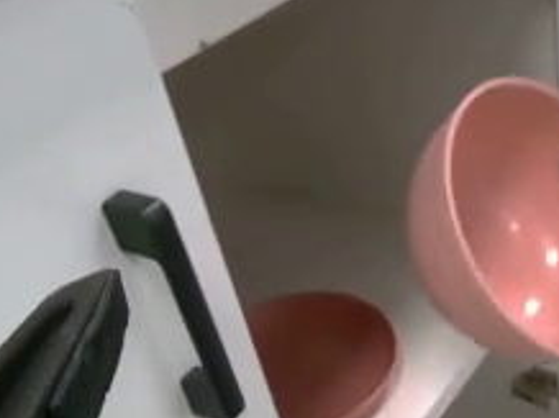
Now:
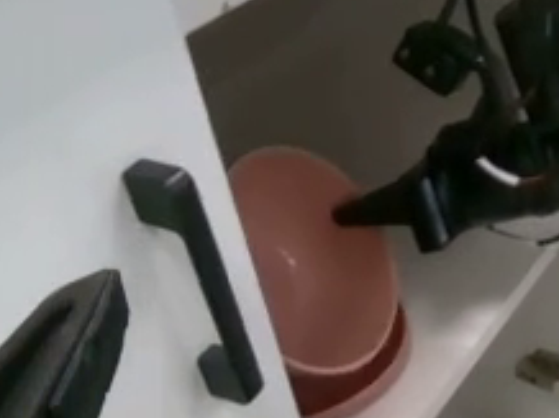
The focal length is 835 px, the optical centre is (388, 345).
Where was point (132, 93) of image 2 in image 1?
[111, 129]
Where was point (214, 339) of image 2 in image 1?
[195, 362]
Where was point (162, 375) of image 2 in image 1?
[148, 395]
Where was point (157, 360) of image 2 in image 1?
[142, 380]
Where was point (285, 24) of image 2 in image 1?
[277, 55]
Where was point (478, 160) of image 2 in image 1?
moved
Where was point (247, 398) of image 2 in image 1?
out of view
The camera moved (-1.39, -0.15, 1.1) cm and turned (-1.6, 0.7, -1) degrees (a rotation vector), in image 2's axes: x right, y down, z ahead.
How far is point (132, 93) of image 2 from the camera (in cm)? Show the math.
Match in image 1: (111, 129)
Lens distortion: small
With the camera's turn undone = (111, 129) rotated by (1.6, -0.7, 1) degrees = (101, 98)
Parallax in x = 101 - 132 = -31 px
Pixels from centre = 101 - 388 = -287 px
Depth = (focal length * move right - pixels from centre * move ahead) / parallax = (835 * (-1.39) - (-287) * 1.1) / (-31) = (-1160.65 - (-315.7)) / (-31) = -844.95 / (-31) = 27.3 cm
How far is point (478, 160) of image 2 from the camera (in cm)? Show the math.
Match in image 1: it moved, so can't triangulate
Depth by eye: about 48.5 cm
